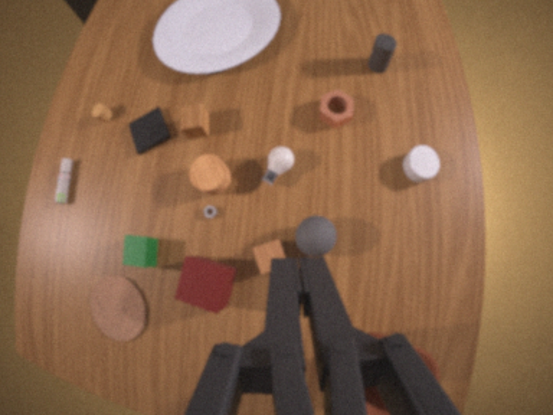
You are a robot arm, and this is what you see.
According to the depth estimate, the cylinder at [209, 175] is 12.5 inches from the camera.
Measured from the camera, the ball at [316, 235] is 11.2 inches away.
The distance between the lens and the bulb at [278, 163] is 12.5 inches.
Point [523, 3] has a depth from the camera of 45.9 inches.
